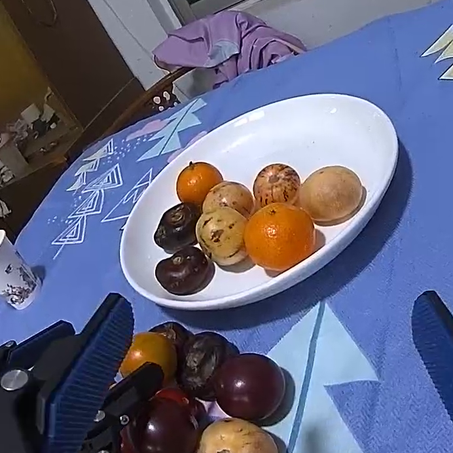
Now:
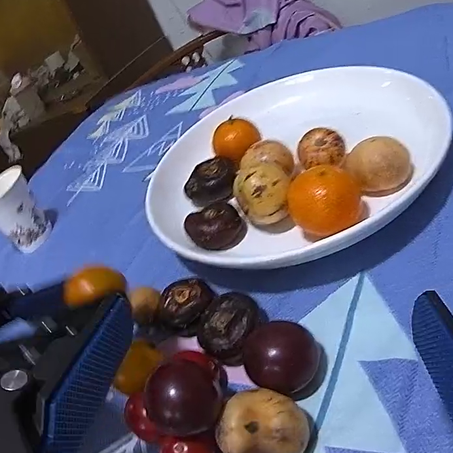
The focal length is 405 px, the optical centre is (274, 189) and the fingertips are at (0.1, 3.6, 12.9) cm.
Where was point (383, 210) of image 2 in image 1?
[337, 237]
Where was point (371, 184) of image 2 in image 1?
[324, 215]
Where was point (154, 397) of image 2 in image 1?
[140, 433]
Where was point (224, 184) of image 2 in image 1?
[189, 230]
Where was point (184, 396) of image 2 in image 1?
[165, 430]
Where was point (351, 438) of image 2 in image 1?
out of view
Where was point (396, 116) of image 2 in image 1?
[346, 142]
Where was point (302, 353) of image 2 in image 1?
[267, 382]
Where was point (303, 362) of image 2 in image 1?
[269, 391]
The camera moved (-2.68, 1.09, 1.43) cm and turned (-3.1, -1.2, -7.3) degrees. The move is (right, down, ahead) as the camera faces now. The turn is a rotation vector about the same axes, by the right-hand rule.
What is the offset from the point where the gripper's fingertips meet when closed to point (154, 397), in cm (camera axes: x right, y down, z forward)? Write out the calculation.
Match in image 1: (140, 433)
Lens distortion: too large to triangulate
Depth by eye ≈ 16.6 cm
Right of the camera ≈ -5.7 cm
Down from the camera ≈ 9.8 cm
From the fingertips = (right, down, depth) − fingertips = (-5.7, 9.8, 16.6) − (0.1, 3.6, 12.9) = (-5.8, 6.2, 3.7) cm
Between the fingers? no
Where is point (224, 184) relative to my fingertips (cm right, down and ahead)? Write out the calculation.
Match in image 1: (189, 230)
Lens distortion: small
Corrected for the turn = (189, 230) rotated by (3.1, 1.2, 7.3) degrees = (195, 197)
Shift in x = 195 − 224 = -29 px
Pixels from centre = 195 − 274 = -79 px
Depth = (focal length × move right − pixels from centre × move ahead) / shift = (405 × (-2.68) − (-79) × 1.43) / (-29) = (-1085.4 − (-112.97)) / (-29) = -972.43 / (-29) = 33.5 cm
Right of the camera = (x − centre x) × depth / focal length = (224 − 274) × 33.5 / 405 = -4.1 cm
Down from the camera = (y − centre y) × depth / focal length = (184 − 189) × 33.5 / 405 = -0.4 cm
From the fingertips = (right, down, depth) − fingertips = (-4.1, -0.4, 33.5) − (0.1, 3.6, 12.9) = (-4.2, -4.0, 20.6) cm
Between the fingers? no
